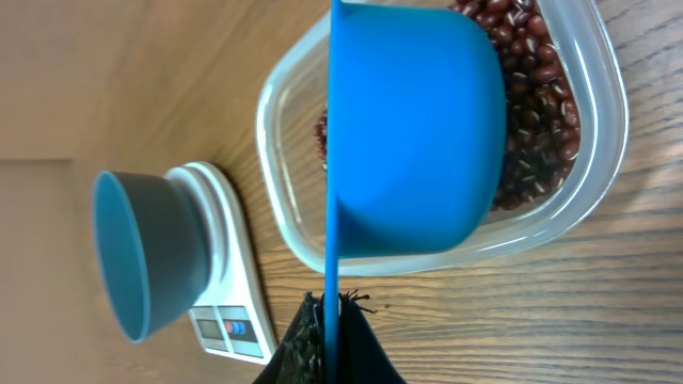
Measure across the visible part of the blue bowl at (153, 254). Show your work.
Real size: about 13.7 cm
Edge pixels: (131, 174), (170, 321)
Apparent size = sqrt((170 - 131)^2 + (321 - 174)^2) = 152 px
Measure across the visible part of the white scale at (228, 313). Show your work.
Real size: about 21.6 cm
Edge pixels: (190, 163), (240, 359)
Apparent size = sqrt((240 - 190)^2 + (359 - 163)^2) = 202 px
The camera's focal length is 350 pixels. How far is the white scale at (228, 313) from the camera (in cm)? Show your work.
Depth = focal length * real size / apparent size = 350 * 21.6 / 202 = 37.4 cm
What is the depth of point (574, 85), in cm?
11.2
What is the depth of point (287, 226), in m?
0.192
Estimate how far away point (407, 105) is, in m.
0.088
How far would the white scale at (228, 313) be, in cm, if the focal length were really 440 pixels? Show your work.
Depth = focal length * real size / apparent size = 440 * 21.6 / 202 = 47.0 cm
